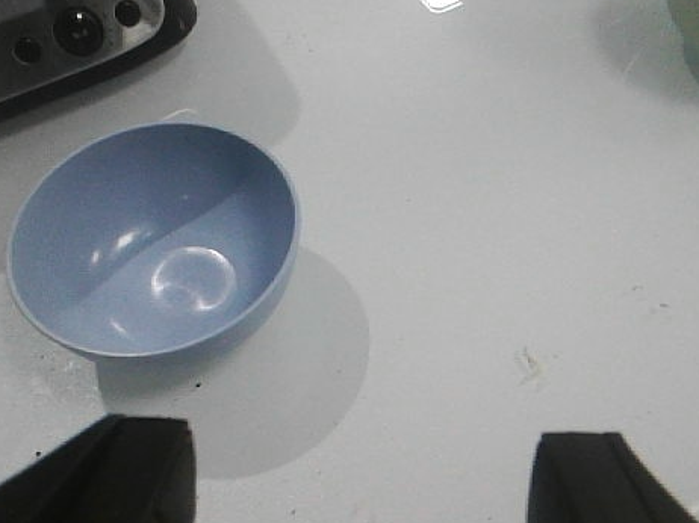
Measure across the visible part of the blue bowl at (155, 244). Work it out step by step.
Actual size ≈ 13.4 cm
Edges: (11, 239), (297, 239)
Size in the image = 297 - 11 = 286 px
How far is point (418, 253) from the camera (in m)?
0.40
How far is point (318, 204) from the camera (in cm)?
42.4
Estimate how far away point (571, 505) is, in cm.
9.3
